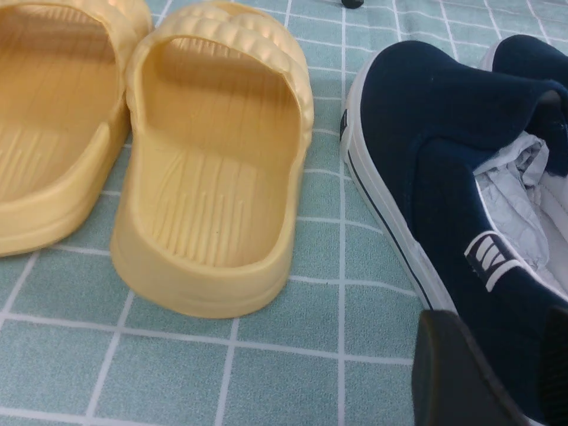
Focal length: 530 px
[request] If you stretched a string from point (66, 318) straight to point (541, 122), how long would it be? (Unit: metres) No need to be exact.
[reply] 0.25 metres
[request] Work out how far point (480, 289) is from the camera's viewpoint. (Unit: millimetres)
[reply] 220 millimetres
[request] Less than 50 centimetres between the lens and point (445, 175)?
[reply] yep
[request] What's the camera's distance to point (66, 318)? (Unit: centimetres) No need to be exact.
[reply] 22 centimetres
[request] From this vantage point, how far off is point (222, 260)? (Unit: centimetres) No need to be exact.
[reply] 24 centimetres
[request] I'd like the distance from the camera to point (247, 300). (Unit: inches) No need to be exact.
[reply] 9 inches
